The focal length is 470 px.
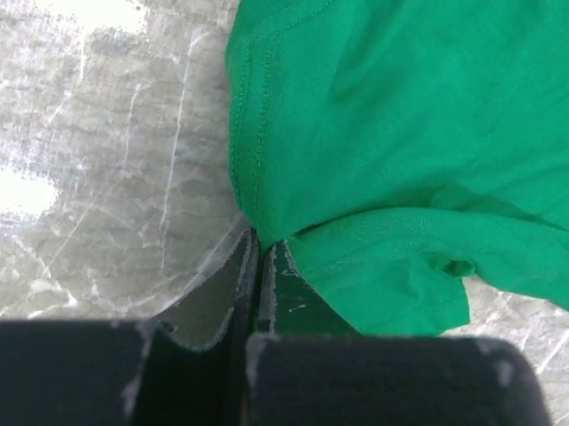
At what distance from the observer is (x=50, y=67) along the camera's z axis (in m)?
0.202

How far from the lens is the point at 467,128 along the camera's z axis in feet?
0.887

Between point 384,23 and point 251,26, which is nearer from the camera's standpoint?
point 251,26

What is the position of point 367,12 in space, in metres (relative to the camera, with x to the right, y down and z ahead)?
(0.043, -0.104, 0.234)

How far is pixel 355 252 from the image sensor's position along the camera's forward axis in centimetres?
25.9

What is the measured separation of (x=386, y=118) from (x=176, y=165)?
113mm

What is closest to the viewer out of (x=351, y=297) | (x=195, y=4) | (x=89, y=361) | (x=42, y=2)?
(x=89, y=361)

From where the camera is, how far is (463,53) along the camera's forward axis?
25.8 centimetres

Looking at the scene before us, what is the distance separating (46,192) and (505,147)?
26.0cm

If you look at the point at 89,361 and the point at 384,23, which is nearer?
the point at 89,361

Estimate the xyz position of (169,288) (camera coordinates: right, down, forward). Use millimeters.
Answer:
(-61, 40, 249)

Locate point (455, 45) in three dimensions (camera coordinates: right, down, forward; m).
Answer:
(0.096, -0.094, 0.255)

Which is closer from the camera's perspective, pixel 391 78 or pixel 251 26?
pixel 251 26

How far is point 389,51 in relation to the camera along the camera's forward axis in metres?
0.244

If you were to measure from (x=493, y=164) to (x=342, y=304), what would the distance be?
127mm

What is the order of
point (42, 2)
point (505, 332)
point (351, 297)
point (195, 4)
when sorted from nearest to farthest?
point (42, 2)
point (195, 4)
point (351, 297)
point (505, 332)

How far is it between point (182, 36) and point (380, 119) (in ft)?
0.359

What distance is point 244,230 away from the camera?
255mm

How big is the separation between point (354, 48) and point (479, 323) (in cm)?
21.9

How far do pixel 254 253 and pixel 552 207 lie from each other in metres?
0.268

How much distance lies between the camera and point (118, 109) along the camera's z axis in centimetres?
21.6

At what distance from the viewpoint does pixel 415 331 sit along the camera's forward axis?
29.2 cm

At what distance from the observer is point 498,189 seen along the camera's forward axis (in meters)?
0.292
